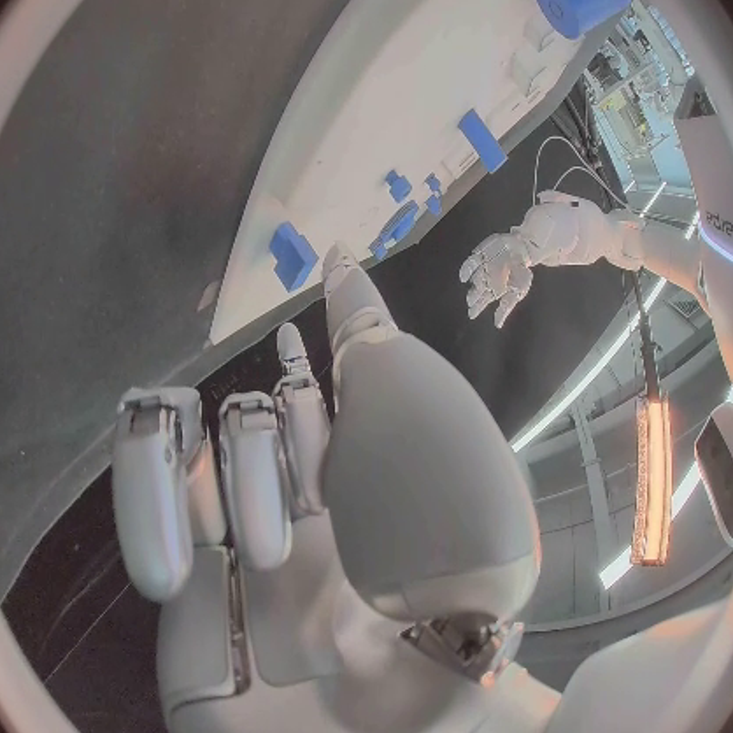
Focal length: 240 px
The spot at (526, 451) sits 258.4 cm from the camera.
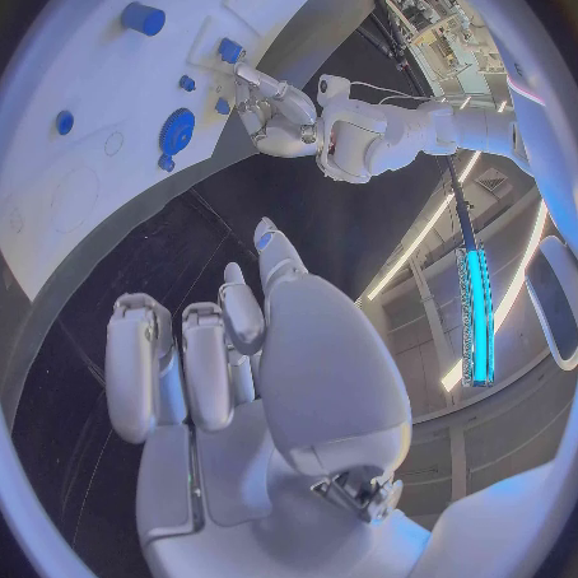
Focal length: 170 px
The spot at (355, 261) sits 121.1 cm from the camera.
